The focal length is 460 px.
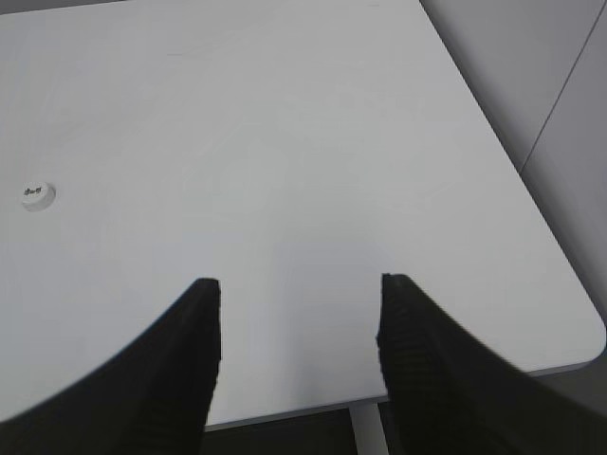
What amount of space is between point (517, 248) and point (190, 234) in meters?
0.29

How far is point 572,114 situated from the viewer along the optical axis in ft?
1.23

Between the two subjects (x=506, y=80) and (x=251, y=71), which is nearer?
(x=506, y=80)

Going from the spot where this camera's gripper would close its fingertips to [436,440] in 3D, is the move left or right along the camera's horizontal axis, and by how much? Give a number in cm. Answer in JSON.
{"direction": "right", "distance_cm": 2.3}

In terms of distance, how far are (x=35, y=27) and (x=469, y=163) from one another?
0.57 meters

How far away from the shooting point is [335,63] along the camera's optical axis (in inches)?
22.54

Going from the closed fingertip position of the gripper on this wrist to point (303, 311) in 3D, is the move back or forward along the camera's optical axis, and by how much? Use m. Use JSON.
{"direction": "forward", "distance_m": 0.258}

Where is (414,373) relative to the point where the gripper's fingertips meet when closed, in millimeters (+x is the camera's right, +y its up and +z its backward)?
(23, -7, 29)

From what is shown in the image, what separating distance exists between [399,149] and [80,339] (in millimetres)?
340

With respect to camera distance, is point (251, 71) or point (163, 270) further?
point (251, 71)

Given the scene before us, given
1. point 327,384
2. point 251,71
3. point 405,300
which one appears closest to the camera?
point 405,300

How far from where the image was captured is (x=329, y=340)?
364 millimetres

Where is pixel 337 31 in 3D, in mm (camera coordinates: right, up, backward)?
(41, 235, -613)

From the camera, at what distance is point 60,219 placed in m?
0.43

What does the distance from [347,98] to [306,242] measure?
0.20m

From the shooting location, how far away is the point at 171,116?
0.52m

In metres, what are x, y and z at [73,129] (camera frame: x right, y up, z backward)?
(-0.250, 0.087, -0.504)

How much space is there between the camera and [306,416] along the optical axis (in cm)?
35.3

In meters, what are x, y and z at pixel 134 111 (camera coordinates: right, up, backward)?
(-0.191, 0.111, -0.522)

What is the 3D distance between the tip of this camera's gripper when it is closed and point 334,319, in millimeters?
262

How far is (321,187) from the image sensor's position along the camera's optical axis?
456 mm

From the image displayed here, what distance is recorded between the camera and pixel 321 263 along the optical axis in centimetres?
40.6

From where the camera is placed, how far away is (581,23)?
1.140 ft

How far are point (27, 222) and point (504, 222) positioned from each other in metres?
0.44

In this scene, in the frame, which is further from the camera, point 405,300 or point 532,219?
point 532,219

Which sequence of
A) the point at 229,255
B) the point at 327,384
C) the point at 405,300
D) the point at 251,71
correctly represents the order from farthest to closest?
the point at 251,71
the point at 229,255
the point at 327,384
the point at 405,300

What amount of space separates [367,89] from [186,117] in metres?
0.21
